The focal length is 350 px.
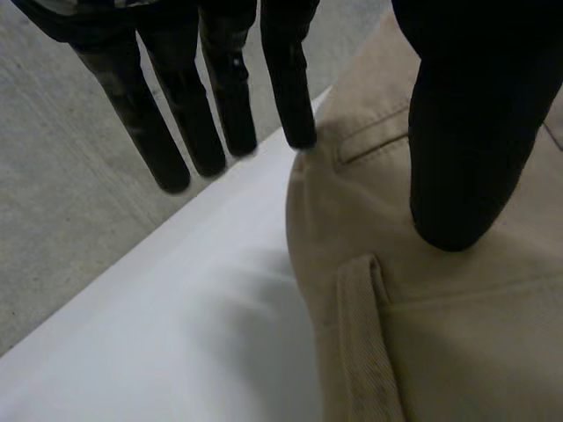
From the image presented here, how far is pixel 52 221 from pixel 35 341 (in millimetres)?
154

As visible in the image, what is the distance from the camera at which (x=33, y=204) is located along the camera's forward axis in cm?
45.0

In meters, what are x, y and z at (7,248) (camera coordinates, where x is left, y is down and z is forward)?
(0.349, 0.044, 0.434)

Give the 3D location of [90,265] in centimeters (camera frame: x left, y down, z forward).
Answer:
(27.3, 7.3, 48.7)

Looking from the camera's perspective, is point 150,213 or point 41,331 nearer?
point 41,331

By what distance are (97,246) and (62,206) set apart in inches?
2.81

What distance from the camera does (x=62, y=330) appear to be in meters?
0.370

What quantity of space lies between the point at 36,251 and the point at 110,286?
0.133m

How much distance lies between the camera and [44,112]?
0.457 metres

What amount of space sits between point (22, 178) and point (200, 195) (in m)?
0.235

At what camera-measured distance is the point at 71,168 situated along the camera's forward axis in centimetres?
47.5

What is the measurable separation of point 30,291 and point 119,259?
0.112 meters

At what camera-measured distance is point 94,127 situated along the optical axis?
0.491 meters

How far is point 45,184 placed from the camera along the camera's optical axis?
1.501ft

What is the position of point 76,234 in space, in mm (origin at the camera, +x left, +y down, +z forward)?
(286, 28, 478)

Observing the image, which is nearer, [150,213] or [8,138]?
[8,138]

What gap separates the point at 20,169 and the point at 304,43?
554 millimetres

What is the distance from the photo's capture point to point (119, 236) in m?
0.509

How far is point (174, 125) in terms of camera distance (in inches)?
21.87

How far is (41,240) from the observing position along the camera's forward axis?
0.455 m
